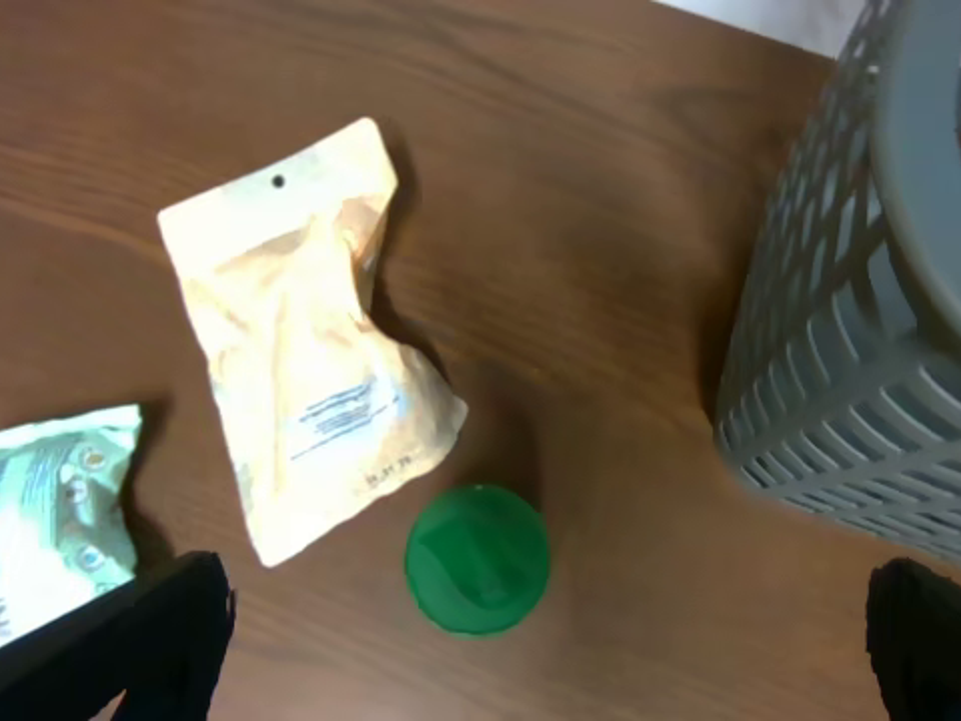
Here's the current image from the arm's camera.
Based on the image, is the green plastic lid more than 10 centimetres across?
Nope

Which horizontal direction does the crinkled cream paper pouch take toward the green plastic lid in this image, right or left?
right

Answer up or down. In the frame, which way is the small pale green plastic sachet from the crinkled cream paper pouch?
down

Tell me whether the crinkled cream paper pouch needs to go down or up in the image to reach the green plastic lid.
down

